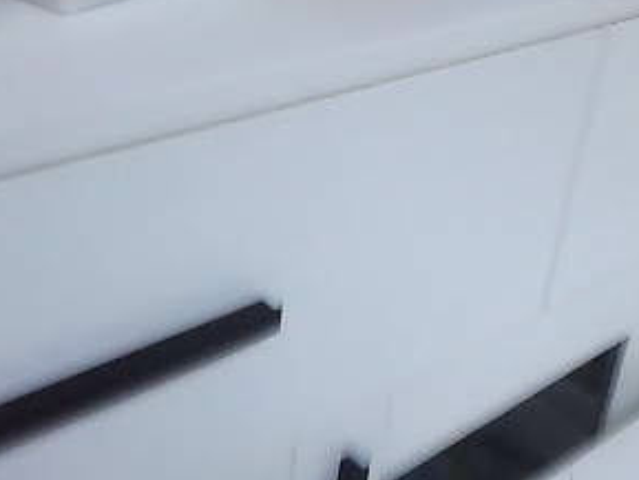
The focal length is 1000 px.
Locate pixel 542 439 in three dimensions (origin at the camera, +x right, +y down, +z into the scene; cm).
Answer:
(16.1, 14.3, 71.5)

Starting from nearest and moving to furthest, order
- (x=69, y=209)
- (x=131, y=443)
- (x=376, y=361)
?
(x=69, y=209) < (x=131, y=443) < (x=376, y=361)

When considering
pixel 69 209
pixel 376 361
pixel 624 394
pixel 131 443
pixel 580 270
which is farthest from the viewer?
pixel 624 394

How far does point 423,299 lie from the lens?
532mm

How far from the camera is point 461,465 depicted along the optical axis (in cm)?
65.2

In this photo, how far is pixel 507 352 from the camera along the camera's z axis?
0.619 metres

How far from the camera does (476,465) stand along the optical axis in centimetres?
66.6

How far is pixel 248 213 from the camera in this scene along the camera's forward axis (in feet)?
1.371

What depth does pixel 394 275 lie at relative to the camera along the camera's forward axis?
1.657ft

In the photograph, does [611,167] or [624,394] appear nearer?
[611,167]

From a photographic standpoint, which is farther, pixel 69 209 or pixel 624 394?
pixel 624 394

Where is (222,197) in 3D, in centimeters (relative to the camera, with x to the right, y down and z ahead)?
(-3.9, -1.7, 40.4)

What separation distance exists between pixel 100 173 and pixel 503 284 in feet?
0.949

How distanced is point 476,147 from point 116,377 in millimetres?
213

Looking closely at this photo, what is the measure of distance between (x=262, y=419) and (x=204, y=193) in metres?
0.140

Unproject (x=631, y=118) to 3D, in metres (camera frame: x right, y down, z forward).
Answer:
(0.186, -0.073, 0.586)

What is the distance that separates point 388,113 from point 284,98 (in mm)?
62

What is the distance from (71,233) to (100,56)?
2.74 inches

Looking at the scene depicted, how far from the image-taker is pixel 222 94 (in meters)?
0.382

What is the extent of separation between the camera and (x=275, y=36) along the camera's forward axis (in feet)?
1.374

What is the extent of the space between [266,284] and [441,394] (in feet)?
0.615

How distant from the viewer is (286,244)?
0.442m

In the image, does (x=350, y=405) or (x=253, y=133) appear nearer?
(x=253, y=133)
